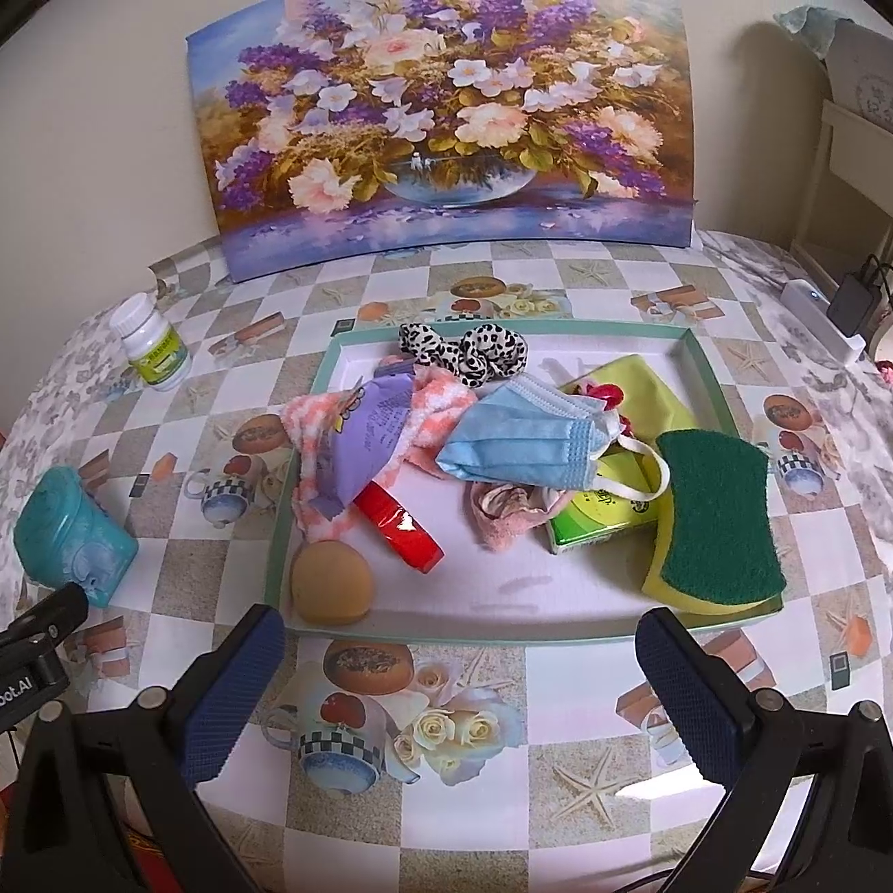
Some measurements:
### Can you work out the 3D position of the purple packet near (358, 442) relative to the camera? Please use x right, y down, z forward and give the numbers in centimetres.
(-4.7, -2.0, 20.1)

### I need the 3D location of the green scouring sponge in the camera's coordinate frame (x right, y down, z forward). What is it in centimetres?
(12.2, 3.8, 17.1)

